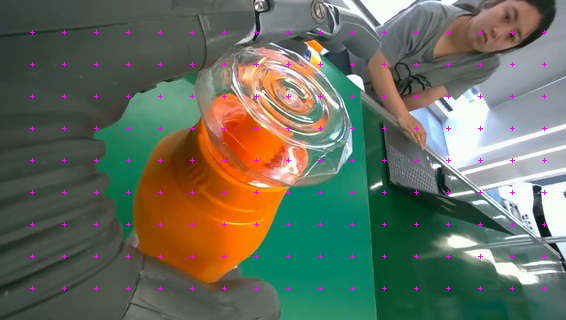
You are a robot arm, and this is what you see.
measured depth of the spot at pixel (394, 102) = 41 inches
